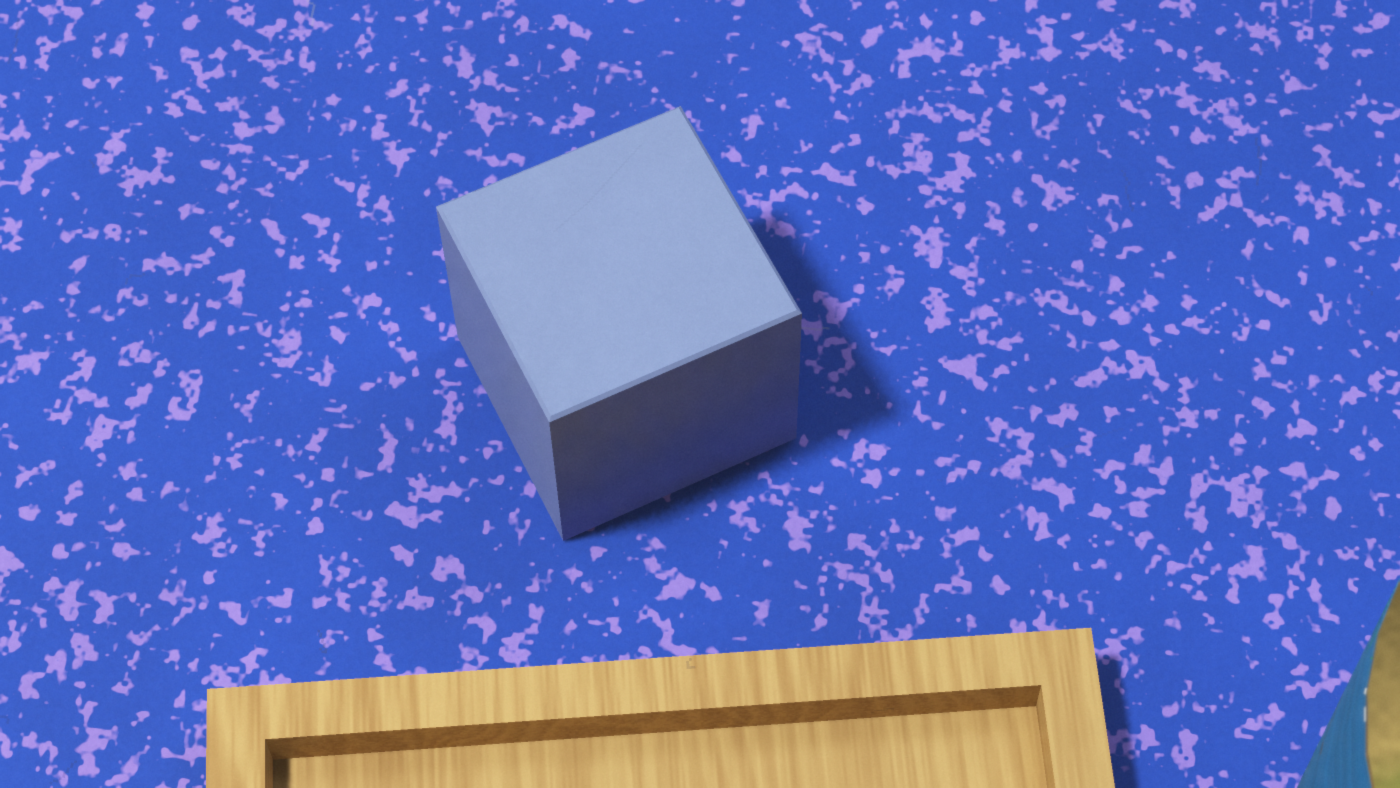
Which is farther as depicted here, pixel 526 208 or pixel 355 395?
pixel 355 395

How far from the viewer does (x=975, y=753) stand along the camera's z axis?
0.369 meters

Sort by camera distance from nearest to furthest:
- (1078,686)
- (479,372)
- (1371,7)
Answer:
1. (1078,686)
2. (479,372)
3. (1371,7)

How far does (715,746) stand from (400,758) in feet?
0.133

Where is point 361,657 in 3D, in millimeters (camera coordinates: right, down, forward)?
(-45, 35, 379)

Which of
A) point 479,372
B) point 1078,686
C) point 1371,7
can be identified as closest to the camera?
point 1078,686

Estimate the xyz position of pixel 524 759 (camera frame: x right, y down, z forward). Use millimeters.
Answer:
(-22, 47, 369)

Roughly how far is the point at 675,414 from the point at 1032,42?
0.305ft

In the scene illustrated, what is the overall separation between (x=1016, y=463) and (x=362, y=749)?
96 mm

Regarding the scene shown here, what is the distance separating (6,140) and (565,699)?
0.125 meters

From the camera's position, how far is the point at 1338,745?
0.854 feet

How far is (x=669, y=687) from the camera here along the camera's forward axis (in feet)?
1.200

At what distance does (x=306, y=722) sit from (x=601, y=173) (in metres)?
0.080

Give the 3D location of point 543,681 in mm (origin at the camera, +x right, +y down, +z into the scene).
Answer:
(-20, 37, 366)

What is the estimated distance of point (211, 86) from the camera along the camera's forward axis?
422 millimetres

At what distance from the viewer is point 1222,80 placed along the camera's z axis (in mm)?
421

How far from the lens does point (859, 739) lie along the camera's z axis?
1.213 ft

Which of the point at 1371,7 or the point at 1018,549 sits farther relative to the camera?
the point at 1371,7

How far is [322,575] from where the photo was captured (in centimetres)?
38.5

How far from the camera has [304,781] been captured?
1.206 feet

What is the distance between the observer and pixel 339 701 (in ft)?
1.198

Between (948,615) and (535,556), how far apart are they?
0.056 meters

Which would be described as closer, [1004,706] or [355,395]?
[1004,706]
